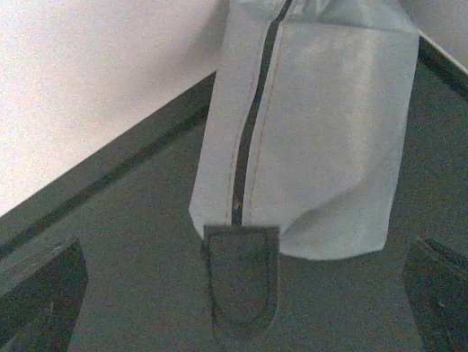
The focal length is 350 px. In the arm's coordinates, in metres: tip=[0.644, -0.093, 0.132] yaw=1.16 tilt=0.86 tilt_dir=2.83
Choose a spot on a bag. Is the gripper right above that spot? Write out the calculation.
Bag: at (301, 157)
Spot straight below the gripper: (268, 274)
Error right in the image: about 0.020 m
Error up in the image: about 0.045 m
Image right, in the arm's axes = (cos(yaw), sin(yaw)) = (cos(1.16), sin(1.16)) = (0.399, 0.917)
Image up, in the arm's axes = (-sin(yaw), cos(yaw)) = (-0.917, 0.399)
Move = error right * image right + error up * image up = 0.020 * (0.399, 0.917) + 0.045 * (-0.917, 0.399) = (-0.033, 0.036) m
Target = tip + move = (0.644, -0.093) + (-0.033, 0.036) = (0.611, -0.057) m
Distance to move = sqrt((-0.033)^2 + 0.036^2) = 0.049 m
Lined up (within 0.02 m)? 0.049 >= 0.02, so no
